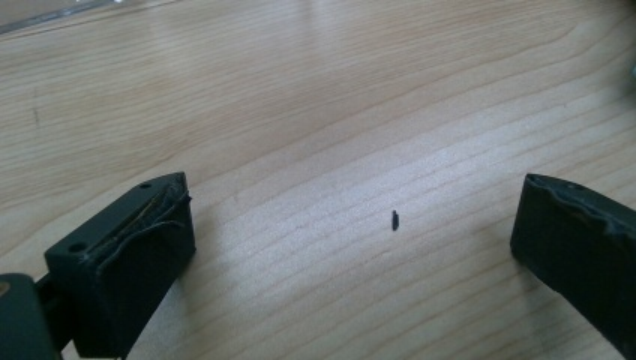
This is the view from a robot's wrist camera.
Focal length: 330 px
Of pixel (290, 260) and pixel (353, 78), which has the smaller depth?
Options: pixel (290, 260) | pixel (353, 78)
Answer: pixel (290, 260)
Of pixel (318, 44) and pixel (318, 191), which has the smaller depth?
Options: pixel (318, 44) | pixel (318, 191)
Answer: pixel (318, 191)
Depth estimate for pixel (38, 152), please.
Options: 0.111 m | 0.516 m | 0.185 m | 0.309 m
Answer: 0.111 m
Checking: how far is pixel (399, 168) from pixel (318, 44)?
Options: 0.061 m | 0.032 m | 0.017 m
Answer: 0.061 m
